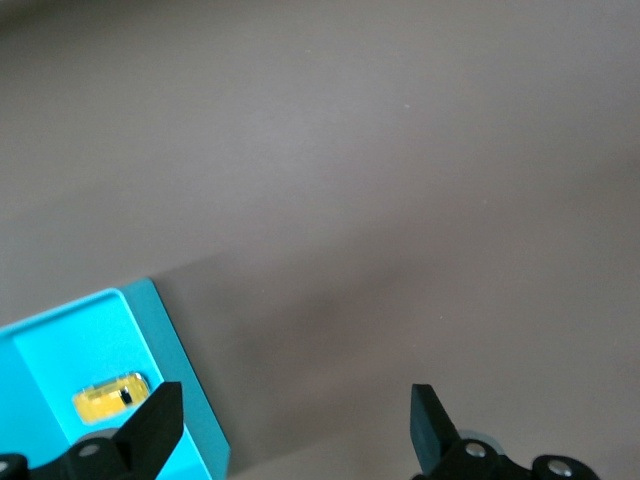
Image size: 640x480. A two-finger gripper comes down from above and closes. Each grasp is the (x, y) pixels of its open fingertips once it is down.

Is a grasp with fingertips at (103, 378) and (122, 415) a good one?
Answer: Yes

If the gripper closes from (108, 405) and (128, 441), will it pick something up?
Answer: No

